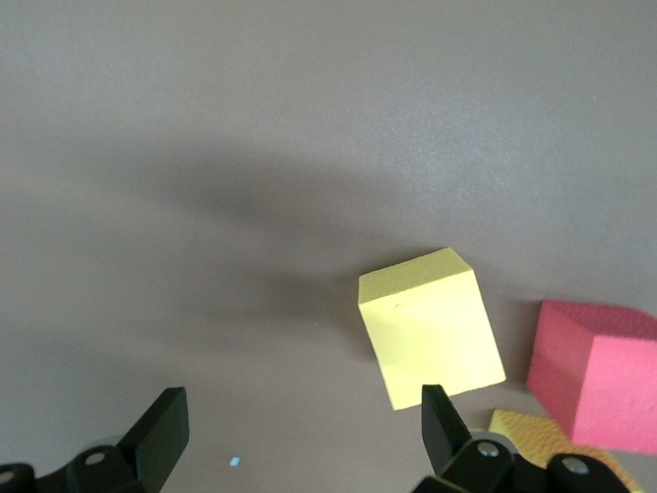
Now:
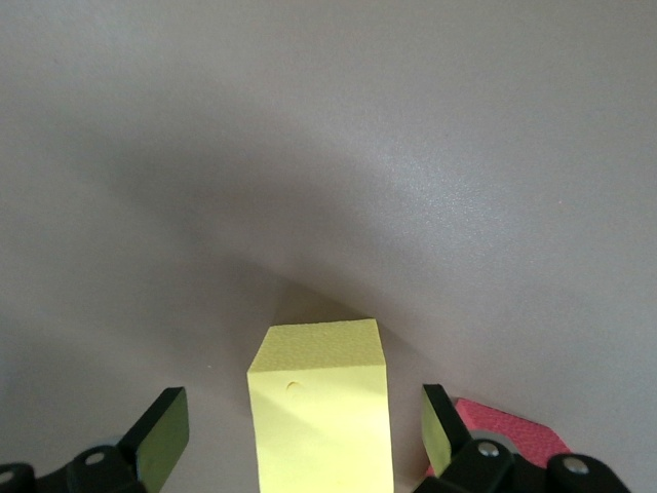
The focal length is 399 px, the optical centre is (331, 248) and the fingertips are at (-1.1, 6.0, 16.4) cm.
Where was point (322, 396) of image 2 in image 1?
[426, 308]
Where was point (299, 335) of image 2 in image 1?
[388, 274]
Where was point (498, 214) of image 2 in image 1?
[538, 124]
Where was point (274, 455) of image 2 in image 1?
[397, 368]
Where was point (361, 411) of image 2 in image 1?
[462, 311]
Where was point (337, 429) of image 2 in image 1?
[444, 333]
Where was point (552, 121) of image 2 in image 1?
[570, 26]
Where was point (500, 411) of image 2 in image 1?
[583, 303]
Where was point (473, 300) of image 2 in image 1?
[534, 208]
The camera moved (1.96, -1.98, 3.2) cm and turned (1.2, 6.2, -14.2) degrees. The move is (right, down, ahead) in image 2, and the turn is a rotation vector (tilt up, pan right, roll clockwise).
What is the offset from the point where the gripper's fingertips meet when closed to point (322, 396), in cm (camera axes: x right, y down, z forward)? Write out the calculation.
In image 1: (426, 308)
Lens distortion: small
With the camera's turn undone = (426, 308) rotated by (-1.2, -6.2, 14.2) degrees = (364, 331)
Disparity in y = 331 - 396 = -65 px
Pixels from centre = 331 - 248 = 83 px
Depth = (focal length * move down - pixels from centre * move ahead) / disparity = (399 * (-1.98) - 83 * 3.2) / (-65) = (-790.02 - 265.6) / (-65) = -1055.62 / (-65) = 16.2 cm
Right of the camera = (x - centre x) * depth / focal length = (322 - 331) * 16.2 / 399 = -0.4 cm
Down from the camera = (y - centre y) * depth / focal length = (396 - 248) * 16.2 / 399 = 6.0 cm
Offset = (right, down, depth) - fingertips = (-0.4, 6.0, 16.2) - (-1.1, 6.0, 16.4) = (0.7, 0.0, -0.2) cm
If I closed now, would that point be between the fingertips? yes
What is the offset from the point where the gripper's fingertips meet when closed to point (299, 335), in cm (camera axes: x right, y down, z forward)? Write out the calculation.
In image 1: (388, 274)
Lens distortion: small
With the camera's turn undone = (388, 274) rotated by (-1.2, -6.2, 14.2) degrees = (336, 290)
Disparity in y = 290 - 335 = -45 px
Pixels from centre = 290 - 248 = 42 px
Depth = (focal length * move down - pixels from centre * move ahead) / disparity = (399 * (-1.98) - 42 * 3.2) / (-45) = (-790.02 - 134.4) / (-45) = -924.42 / (-45) = 20.5 cm
Right of the camera = (x - centre x) * depth / focal length = (299 - 331) * 20.5 / 399 = -1.6 cm
Down from the camera = (y - centre y) * depth / focal length = (335 - 248) * 20.5 / 399 = 4.5 cm
Offset = (right, down, depth) - fingertips = (-1.6, 4.5, 20.5) - (-1.1, 6.0, 16.4) = (-0.5, -1.5, 4.1) cm
If I closed now, would that point be between the fingertips? no
